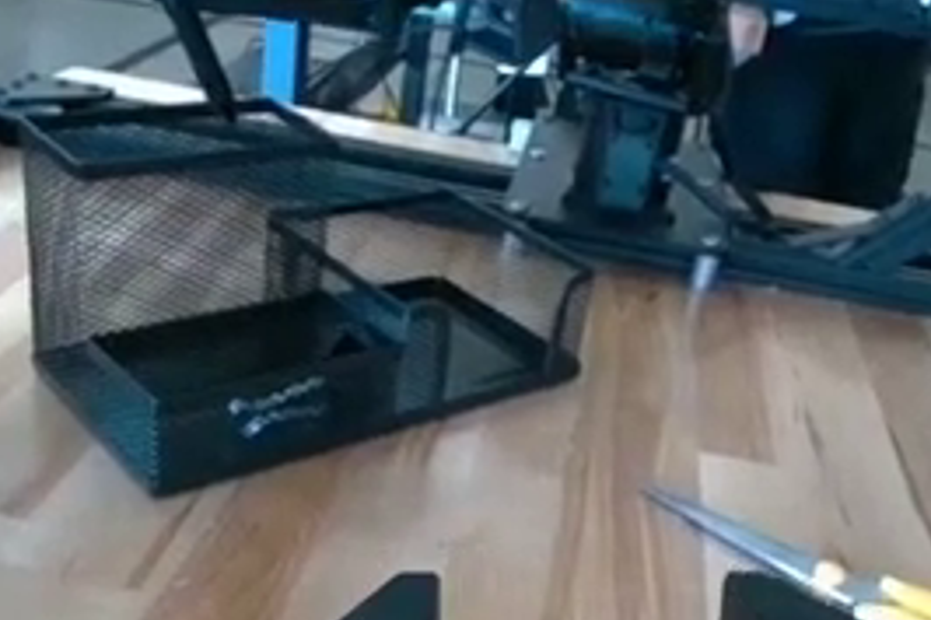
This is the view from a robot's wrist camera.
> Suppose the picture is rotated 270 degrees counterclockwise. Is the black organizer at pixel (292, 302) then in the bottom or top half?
top
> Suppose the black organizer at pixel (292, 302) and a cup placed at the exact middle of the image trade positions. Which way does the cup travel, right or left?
left
